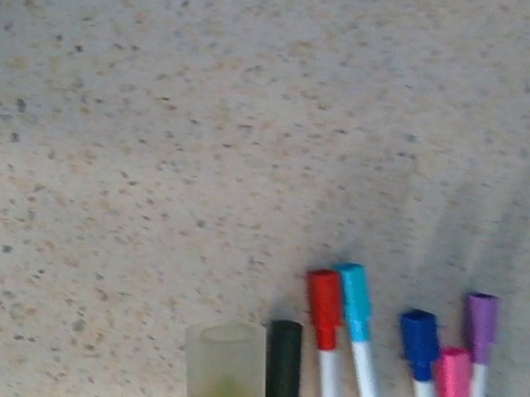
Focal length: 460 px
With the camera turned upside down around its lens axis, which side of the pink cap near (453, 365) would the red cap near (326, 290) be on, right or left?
Right.
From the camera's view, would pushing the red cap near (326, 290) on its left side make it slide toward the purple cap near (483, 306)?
Yes.
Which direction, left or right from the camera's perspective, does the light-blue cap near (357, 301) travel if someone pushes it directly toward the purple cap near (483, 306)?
Right.
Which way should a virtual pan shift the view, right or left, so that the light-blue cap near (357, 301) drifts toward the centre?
Right.
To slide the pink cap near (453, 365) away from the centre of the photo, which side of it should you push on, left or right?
Left.
